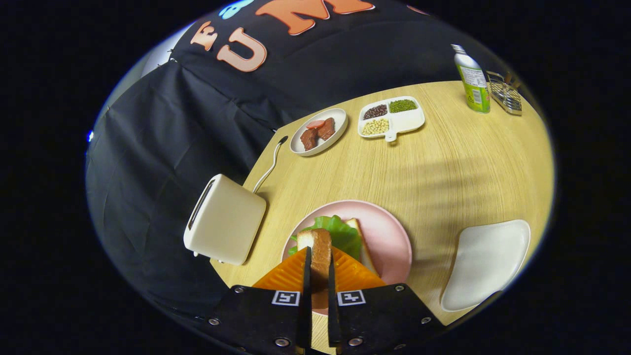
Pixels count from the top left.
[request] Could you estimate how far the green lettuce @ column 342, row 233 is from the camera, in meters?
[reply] 0.211
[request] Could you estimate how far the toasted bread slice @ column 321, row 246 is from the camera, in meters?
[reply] 0.120
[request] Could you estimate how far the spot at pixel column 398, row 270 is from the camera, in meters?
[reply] 0.146
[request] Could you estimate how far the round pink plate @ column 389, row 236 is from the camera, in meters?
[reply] 0.182
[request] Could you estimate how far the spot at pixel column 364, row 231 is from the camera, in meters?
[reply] 0.214
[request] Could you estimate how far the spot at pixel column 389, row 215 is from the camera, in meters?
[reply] 0.179
